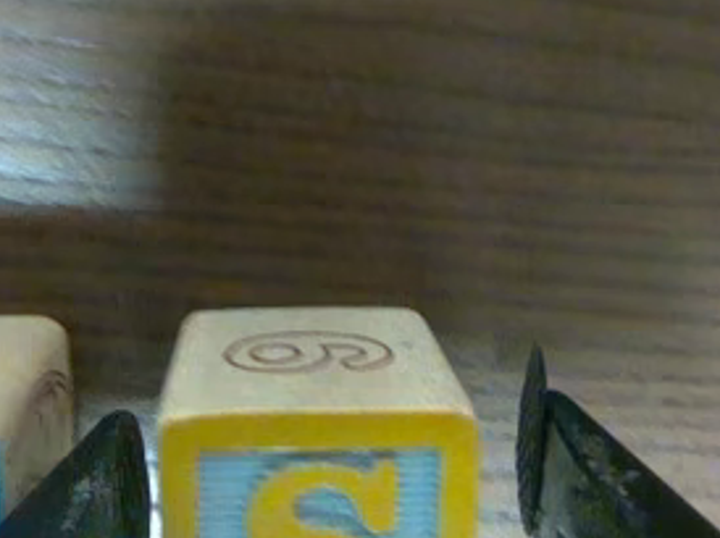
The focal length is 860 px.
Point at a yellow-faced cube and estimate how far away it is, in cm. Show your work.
Location: (316, 426)
Edge pixels: (161, 477), (476, 474)
Size in the image = √((476 − 161)² + (477 − 474)²) = 315 px
Physical size ≈ 2.9 cm
Depth = focal length × physical size / size in the image = 860 × 2.9 / 315 = 7.9 cm
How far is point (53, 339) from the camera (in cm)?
10.0
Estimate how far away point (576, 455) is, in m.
0.079
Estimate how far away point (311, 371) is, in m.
0.087
